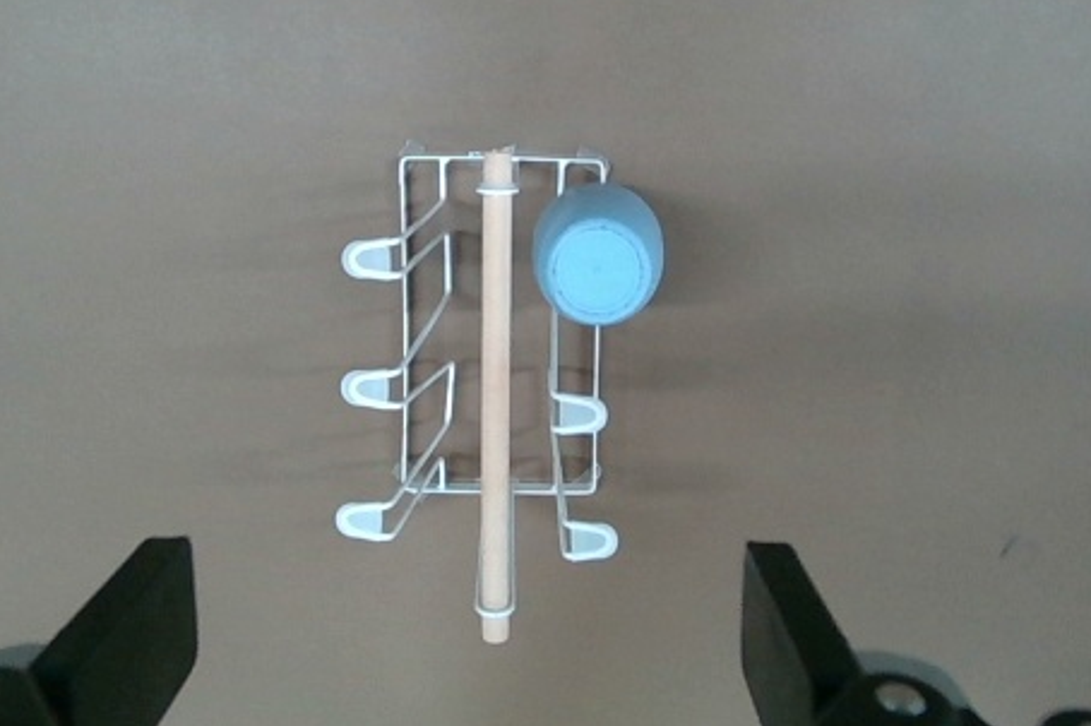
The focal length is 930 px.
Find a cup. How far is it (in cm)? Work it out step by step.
Pixel: (601, 256)
Opposite edges: (534, 254), (664, 254)
Size in pixels = 664 − 534 = 130 px
Physical size ≈ 6.4 cm
Depth = focal length × physical size ÷ size in pixels = 930 × 6.4 ÷ 130 = 45.8 cm
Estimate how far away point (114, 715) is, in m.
0.12
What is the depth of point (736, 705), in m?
0.67
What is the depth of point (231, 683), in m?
0.67
